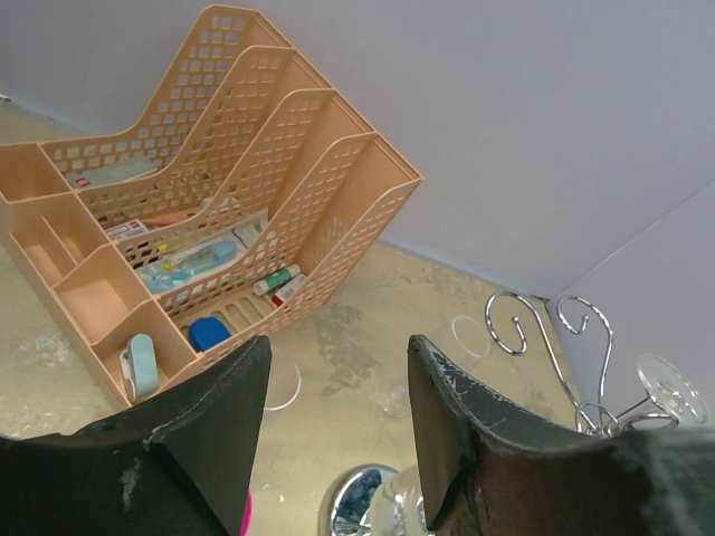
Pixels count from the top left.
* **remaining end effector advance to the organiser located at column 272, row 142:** 393 mm
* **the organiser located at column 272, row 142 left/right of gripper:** left
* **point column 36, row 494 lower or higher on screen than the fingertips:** lower
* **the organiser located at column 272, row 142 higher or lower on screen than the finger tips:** higher
